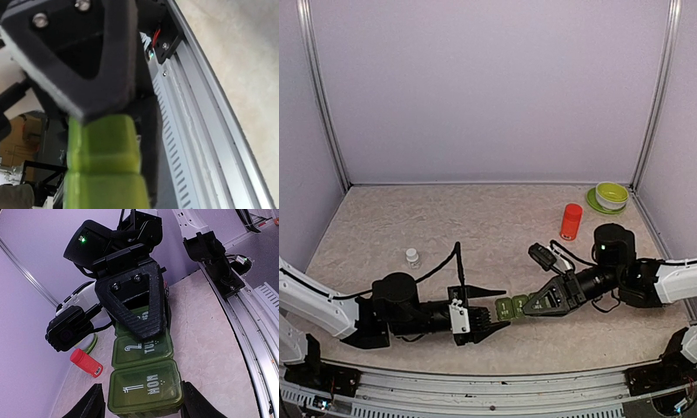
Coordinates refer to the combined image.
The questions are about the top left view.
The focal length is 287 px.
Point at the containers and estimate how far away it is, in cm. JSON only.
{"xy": [105, 192], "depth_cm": 8.0}
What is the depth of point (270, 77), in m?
0.260
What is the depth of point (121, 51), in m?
0.101
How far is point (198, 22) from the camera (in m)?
0.410
